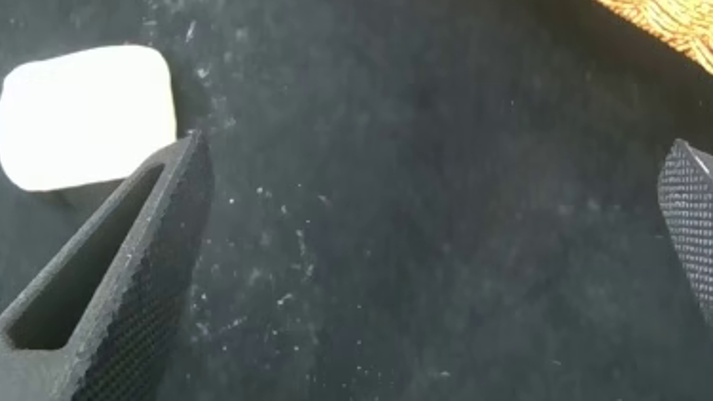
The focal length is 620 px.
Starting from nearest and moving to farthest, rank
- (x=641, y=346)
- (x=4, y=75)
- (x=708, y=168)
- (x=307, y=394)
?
(x=708, y=168) < (x=641, y=346) < (x=307, y=394) < (x=4, y=75)

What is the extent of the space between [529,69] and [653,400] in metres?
0.15

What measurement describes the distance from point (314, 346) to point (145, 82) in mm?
147

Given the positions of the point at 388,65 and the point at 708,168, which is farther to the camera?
the point at 388,65

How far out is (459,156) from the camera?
27.7 centimetres

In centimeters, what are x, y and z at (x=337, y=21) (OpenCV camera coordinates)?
(-0.9, -8.5, 29.4)

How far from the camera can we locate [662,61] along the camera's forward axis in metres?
0.26

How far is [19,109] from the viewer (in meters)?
0.30

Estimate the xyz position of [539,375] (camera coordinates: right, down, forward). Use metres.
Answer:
(0.079, 0.075, 0.264)

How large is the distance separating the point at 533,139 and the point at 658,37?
2.76 inches

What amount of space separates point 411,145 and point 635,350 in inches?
5.16

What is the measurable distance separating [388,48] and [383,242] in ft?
0.30

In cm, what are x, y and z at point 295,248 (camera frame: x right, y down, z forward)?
(-2.8, 2.2, 29.1)

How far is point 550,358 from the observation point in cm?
26.3

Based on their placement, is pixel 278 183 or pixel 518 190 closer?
pixel 518 190

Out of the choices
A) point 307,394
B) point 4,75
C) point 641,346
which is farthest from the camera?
point 4,75

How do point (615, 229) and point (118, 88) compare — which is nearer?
point (615, 229)

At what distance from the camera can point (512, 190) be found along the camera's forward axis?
27.1 cm

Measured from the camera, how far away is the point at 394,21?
288 mm

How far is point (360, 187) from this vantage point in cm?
28.6

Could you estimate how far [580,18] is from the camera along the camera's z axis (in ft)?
0.88

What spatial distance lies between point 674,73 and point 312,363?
0.21 m

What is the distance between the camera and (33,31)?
12.91 inches
